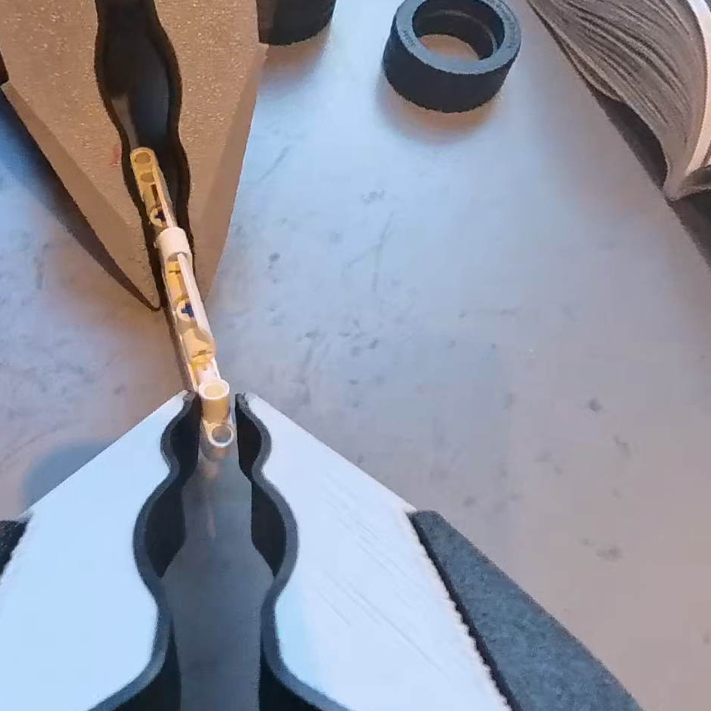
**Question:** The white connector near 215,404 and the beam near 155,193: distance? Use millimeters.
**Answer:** 65 mm.

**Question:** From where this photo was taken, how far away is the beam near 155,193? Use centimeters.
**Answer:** 16.6 cm.

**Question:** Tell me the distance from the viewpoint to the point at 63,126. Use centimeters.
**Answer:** 14.6 cm.

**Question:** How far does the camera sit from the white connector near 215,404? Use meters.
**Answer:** 0.138 m.

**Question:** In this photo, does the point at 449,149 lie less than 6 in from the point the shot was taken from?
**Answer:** No.

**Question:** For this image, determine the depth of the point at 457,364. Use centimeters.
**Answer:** 19.1 cm.

